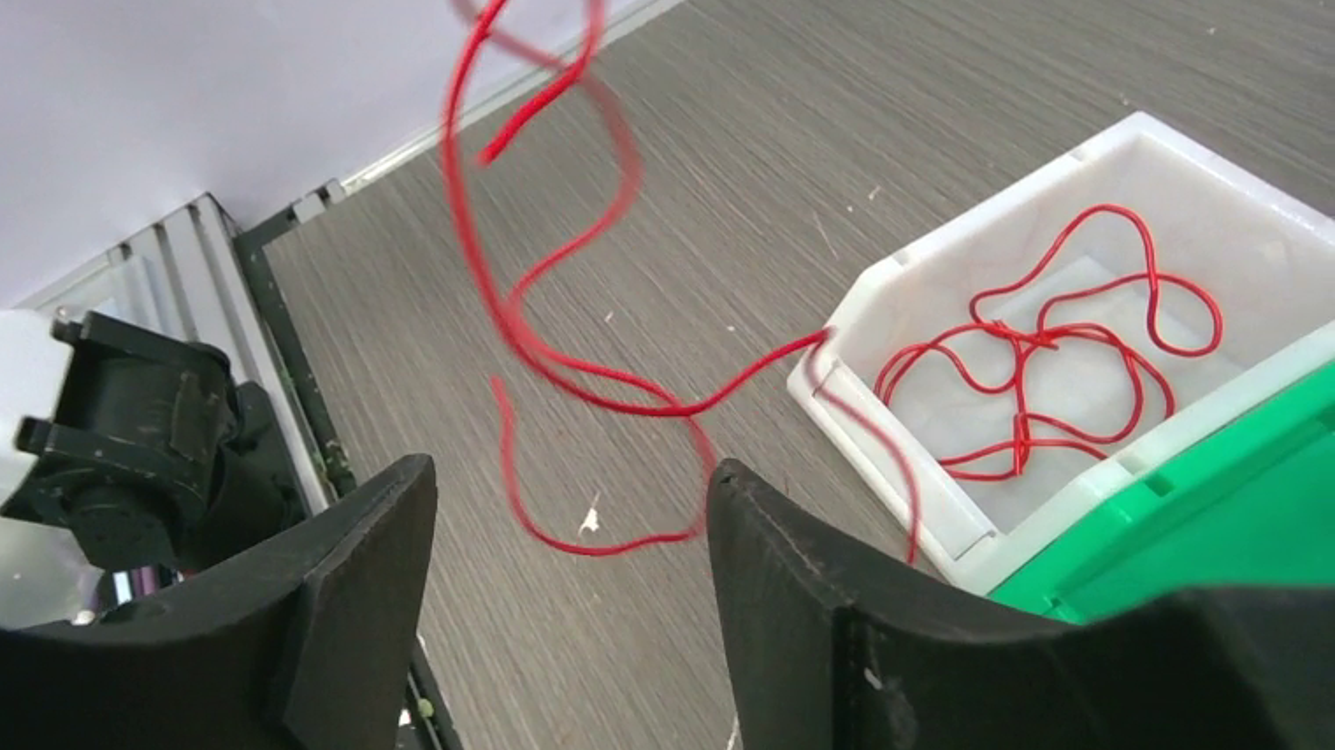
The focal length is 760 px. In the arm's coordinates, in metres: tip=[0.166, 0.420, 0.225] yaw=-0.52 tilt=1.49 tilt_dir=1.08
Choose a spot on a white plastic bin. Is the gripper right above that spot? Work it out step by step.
White plastic bin: pixel (1244, 241)
Going straight down, the gripper lands at: (697, 705)
Offset right in the picture ~ 0.237 m
Offset up in the picture ~ 0.142 m
Picture right, in the arm's axes = (cos(yaw), sin(yaw)) = (cos(-0.52), sin(-0.52)) = (0.868, -0.497)
Picture up, in the arm's axes = (-sin(yaw), cos(yaw)) = (0.497, 0.868)
Move = offset right * picture right + offset up * picture up = 0.237 * (0.868, -0.497) + 0.142 * (0.497, 0.868) = (0.276, 0.005) m
New position = tip + move = (0.166, 0.420) + (0.276, 0.005) = (0.442, 0.425) m
Length of the move = sqrt(0.276**2 + 0.005**2) = 0.276 m
Lined up (within 0.02 m)? 0.276 >= 0.02, so no
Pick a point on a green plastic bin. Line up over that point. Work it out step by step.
Green plastic bin: pixel (1223, 520)
Going straight down, the gripper lands at: (697, 705)
Offset right in the picture ~ 0.215 m
Offset up in the picture ~ 0.055 m
Picture right, in the arm's axes = (cos(yaw), sin(yaw)) = (cos(-0.52), sin(-0.52)) = (0.868, -0.497)
Picture up, in the arm's axes = (-sin(yaw), cos(yaw)) = (0.497, 0.868)
Move = offset right * picture right + offset up * picture up = 0.215 * (0.868, -0.497) + 0.055 * (0.497, 0.868) = (0.214, -0.059) m
New position = tip + move = (0.166, 0.420) + (0.214, -0.059) = (0.380, 0.361) m
Length of the move = sqrt(0.214**2 + (-0.059)**2) = 0.222 m
Lined up before the move (within 0.02 m)? 0.222 >= 0.02, so no
